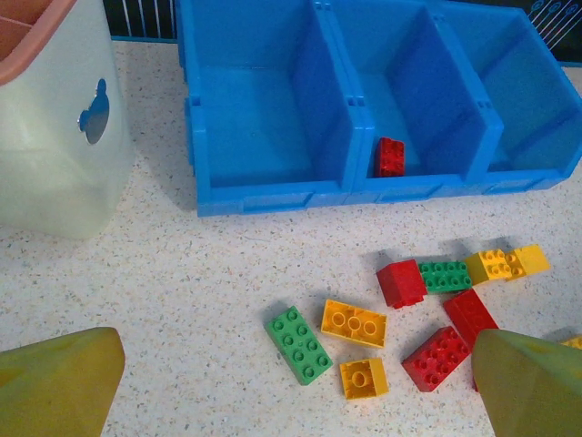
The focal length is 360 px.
Prompt: how far the point at (56,96) from the point at (416,132)
[A] 133.7 in [B] 16.1 in [C] 66.0 in [D] 32.6 in
Response: [B] 16.1 in

Prompt: Which of these two is further from the camera: the point at (416,132), the point at (337,150)?
[A] the point at (416,132) [B] the point at (337,150)
Response: [A] the point at (416,132)

Prompt: Please tell me whether the point at (466,89) or the point at (56,96) is farther from the camera.
[A] the point at (56,96) [B] the point at (466,89)
Response: [B] the point at (466,89)

Prompt: Could you estimate how far the point at (455,73) is from the camera?
[A] 15.7 in [B] 29.9 in
Response: [A] 15.7 in

Prompt: Depth reading at the point at (279,261)?
[A] 14.6 in [B] 29.6 in
Response: [A] 14.6 in

Prompt: Estimate the distance that separates the point at (455,73) and the point at (466,89).
[A] 2.1 in [B] 1.1 in
Response: [B] 1.1 in

